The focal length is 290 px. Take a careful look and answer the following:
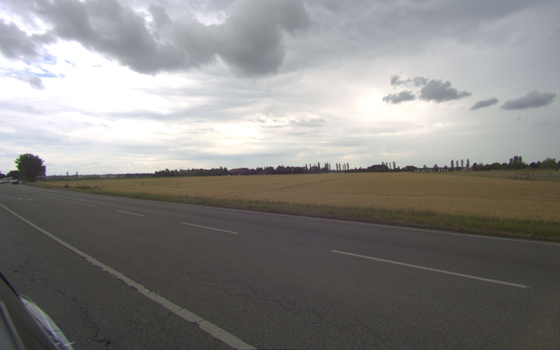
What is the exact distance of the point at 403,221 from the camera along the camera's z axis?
30.5 ft

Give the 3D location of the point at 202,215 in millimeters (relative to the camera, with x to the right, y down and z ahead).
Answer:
(-3002, 1672, 11928)

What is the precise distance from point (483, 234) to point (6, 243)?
38.7ft

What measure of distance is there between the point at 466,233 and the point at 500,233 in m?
0.78

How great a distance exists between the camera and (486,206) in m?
12.9

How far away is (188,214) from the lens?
12.2 meters

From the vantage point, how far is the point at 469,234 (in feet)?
25.1

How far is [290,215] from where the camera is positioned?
1187 centimetres

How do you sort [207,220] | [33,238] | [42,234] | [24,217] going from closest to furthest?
[33,238] < [42,234] < [207,220] < [24,217]

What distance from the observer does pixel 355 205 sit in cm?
1471

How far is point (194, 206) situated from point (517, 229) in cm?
1377

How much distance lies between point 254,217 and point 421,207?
7.39 m

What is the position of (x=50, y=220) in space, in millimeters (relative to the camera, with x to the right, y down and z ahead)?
(-8495, 1705, 10970)

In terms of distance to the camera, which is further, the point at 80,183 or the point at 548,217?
the point at 80,183

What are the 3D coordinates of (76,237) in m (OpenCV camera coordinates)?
(-5.10, 1.60, 7.47)

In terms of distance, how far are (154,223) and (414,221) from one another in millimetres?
8500

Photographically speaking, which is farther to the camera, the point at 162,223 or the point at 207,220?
the point at 207,220

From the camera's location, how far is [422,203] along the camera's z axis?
48.3 feet

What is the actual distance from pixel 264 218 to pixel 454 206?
8.82 meters

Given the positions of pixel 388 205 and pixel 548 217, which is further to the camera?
pixel 388 205

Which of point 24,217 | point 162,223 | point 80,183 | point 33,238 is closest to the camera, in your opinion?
point 33,238

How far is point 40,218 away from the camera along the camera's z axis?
11.5 metres

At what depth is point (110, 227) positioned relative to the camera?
9.08 meters
